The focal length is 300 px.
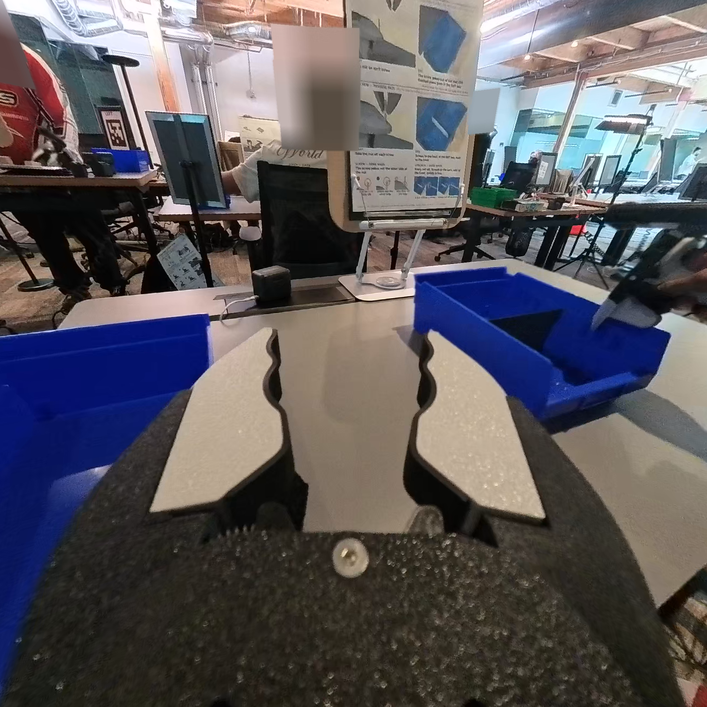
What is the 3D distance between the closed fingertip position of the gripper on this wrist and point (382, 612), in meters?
0.111

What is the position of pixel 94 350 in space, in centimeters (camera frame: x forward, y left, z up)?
(32.7, 28.6, 0.3)

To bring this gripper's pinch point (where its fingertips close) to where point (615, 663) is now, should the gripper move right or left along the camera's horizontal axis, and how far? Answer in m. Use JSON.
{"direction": "right", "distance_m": 0.038}

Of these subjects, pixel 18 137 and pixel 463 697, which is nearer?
pixel 463 697

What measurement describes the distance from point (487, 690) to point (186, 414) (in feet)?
0.262

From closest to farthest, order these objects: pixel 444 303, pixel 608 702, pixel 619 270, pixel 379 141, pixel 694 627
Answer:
pixel 608 702
pixel 694 627
pixel 444 303
pixel 379 141
pixel 619 270

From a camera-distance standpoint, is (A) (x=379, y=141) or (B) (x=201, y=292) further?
(B) (x=201, y=292)

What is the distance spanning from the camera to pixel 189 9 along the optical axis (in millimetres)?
4067

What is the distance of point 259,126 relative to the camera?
200.0 cm

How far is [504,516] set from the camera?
6.0 centimetres

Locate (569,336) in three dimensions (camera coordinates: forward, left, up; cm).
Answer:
(48.1, -35.0, 2.8)

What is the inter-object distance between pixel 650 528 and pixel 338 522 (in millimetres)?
284

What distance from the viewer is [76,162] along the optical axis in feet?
4.362

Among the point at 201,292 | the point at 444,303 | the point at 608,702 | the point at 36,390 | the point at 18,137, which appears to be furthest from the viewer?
the point at 18,137

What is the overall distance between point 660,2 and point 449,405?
5.924 meters

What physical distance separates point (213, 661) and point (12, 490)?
37.8 cm

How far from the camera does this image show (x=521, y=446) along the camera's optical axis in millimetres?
75

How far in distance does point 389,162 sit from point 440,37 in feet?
0.725

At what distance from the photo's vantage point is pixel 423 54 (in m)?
0.536

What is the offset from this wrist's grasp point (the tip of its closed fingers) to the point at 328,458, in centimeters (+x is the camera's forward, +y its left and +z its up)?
(17.3, 2.6, -12.2)

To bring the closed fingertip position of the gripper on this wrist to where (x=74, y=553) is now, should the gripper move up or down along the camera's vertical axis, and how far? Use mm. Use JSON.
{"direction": "down", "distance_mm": 45}

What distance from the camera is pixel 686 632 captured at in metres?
0.250

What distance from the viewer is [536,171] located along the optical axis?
10.436 ft

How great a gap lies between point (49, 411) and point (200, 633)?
43.8 cm

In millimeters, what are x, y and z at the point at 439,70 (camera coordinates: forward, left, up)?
(557, -162, 532)

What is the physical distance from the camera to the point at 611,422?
382 mm

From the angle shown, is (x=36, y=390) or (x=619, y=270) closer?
(x=36, y=390)
